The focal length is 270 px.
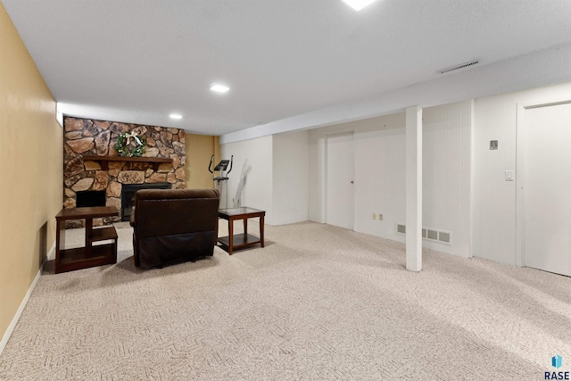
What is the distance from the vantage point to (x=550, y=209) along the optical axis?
9.60ft

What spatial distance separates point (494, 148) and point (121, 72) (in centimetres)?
434

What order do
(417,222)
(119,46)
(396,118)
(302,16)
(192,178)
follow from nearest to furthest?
1. (302,16)
2. (119,46)
3. (417,222)
4. (396,118)
5. (192,178)

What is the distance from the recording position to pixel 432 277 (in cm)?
280

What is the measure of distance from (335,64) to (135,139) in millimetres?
4831

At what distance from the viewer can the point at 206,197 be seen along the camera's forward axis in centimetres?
316

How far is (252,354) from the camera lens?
5.30 ft

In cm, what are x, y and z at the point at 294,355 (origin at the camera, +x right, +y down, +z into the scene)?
(6, 100, 161)

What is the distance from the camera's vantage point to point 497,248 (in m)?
3.29

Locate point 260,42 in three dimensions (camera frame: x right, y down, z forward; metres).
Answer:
(-0.20, -1.15, 2.06)

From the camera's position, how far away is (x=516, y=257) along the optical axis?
313 cm

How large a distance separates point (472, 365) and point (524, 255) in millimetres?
2360

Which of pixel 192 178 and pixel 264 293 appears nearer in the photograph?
pixel 264 293

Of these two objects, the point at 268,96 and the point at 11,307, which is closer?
the point at 11,307

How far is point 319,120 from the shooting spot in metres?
4.19

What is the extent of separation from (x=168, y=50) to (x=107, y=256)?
2.42m

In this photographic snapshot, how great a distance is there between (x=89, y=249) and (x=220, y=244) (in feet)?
5.15

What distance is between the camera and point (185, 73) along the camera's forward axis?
107 inches

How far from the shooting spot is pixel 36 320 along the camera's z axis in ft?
6.38

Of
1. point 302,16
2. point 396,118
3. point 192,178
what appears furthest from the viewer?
point 192,178

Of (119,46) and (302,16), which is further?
(119,46)

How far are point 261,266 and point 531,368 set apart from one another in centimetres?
233

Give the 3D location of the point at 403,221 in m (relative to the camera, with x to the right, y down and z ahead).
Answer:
(1.85, 0.49, 4.16)
